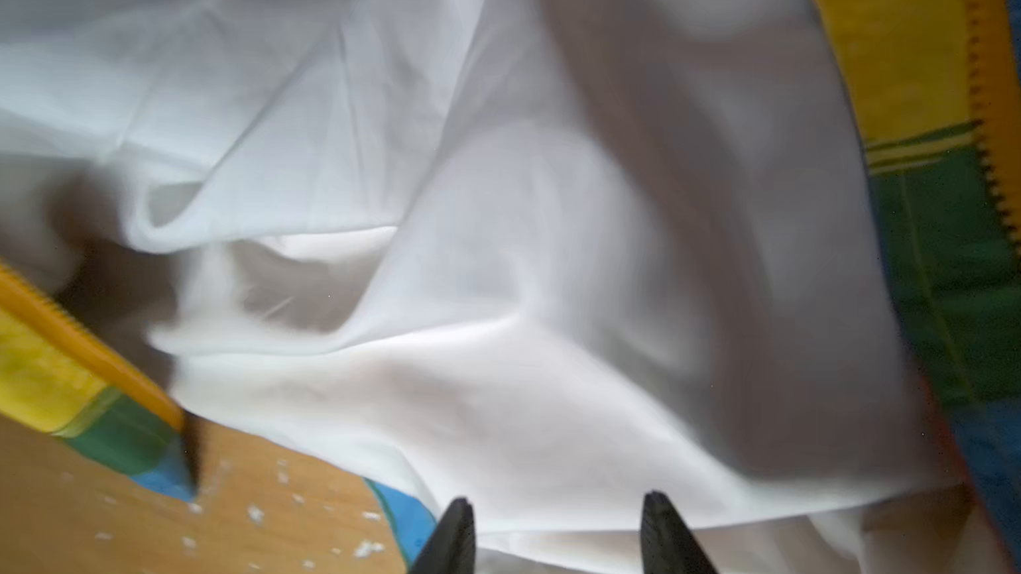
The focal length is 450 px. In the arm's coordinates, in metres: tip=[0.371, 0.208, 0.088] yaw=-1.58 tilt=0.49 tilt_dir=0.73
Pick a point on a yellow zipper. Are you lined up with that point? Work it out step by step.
Yellow zipper: pixel (25, 309)
Going straight down, the gripper lands at: (614, 389)
Gap right in the image ~ -0.211 m
Gap up in the image ~ 0.026 m
Image right, in the arm's axes = (cos(yaw), sin(yaw)) = (cos(-1.58), sin(-1.58)) = (-0.009, -1.000)
Image up, in the arm's axes = (-sin(yaw), cos(yaw)) = (1.000, -0.009)
Move = gap right * image right + gap up * image up = -0.211 * (-0.009, -1.000) + 0.026 * (1.000, -0.009) = (0.028, 0.211) m
Goal = tip + move = (0.371, 0.208) + (0.028, 0.211) = (0.399, 0.419) m
Distance to move = sqrt(0.028**2 + 0.211**2) = 0.213 m
Lined up (within 0.02 m)? 0.213 >= 0.02, so no
